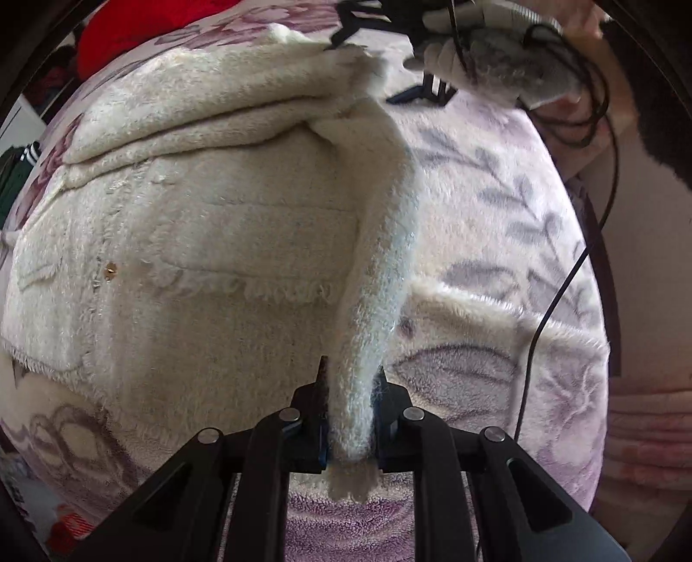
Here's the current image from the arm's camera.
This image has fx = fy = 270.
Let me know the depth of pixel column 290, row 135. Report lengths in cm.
Around 20.8 cm.

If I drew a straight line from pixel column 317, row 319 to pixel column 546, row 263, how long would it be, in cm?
Around 22.4 cm.

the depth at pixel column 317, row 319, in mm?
Around 165 mm.

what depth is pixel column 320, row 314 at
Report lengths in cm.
Around 16.6 cm.

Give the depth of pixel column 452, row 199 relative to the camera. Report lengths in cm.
Around 21.7 cm.

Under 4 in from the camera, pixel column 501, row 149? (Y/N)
N.

